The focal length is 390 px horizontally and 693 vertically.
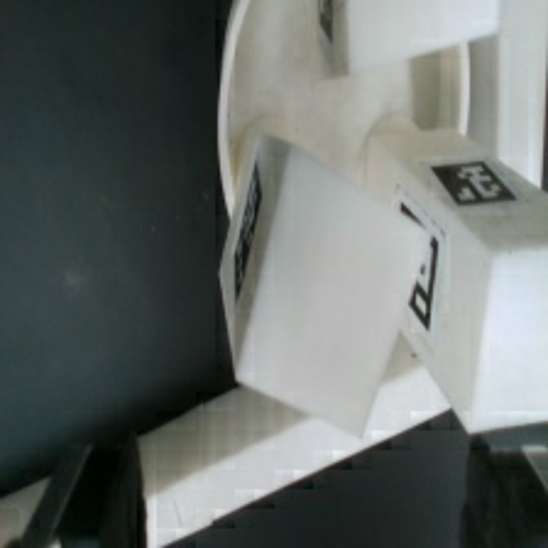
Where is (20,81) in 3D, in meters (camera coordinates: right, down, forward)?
(-0.111, -0.045, 0.166)

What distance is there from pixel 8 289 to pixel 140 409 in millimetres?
73

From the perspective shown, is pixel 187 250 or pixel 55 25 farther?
pixel 187 250

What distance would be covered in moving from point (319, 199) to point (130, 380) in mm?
161

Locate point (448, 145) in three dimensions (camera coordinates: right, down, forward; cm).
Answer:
(6.9, -2.8, 15.8)

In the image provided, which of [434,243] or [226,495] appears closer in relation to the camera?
[434,243]

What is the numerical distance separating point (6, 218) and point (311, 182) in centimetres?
16.6

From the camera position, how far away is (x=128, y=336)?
20.5 centimetres

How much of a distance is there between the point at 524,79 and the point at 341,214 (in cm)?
11.8

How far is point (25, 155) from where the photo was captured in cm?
17.5

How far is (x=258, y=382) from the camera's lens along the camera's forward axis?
0.316 feet

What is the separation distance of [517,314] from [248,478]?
131 mm

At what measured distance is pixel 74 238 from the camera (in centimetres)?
18.8

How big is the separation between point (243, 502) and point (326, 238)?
0.14 meters

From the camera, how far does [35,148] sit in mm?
174

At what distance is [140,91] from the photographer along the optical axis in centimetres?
17.3

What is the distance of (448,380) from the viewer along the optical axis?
13.4cm

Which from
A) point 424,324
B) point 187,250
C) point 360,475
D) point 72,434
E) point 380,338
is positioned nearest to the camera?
point 380,338

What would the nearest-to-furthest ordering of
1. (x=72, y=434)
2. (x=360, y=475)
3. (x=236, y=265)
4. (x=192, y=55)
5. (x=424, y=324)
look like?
(x=236, y=265) < (x=424, y=324) < (x=192, y=55) < (x=72, y=434) < (x=360, y=475)

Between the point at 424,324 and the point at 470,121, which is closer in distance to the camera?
the point at 424,324

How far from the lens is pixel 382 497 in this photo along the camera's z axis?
0.26 m

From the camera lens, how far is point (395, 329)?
0.321ft

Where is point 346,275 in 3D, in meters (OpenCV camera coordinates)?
(0.016, 0.001, 0.092)
